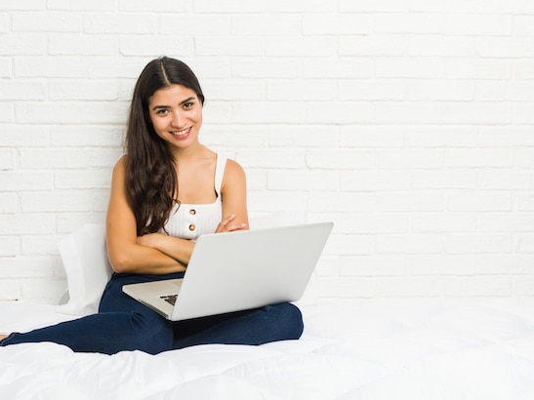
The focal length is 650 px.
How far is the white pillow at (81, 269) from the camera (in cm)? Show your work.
Opposite edges: (84, 225), (84, 315)
Actual size ≈ 29.6 cm
Size in the image = 315 - 225 = 90 px
Depth = focal length × actual size / size in the image = 650 × 29.6 / 90 = 213.8 cm
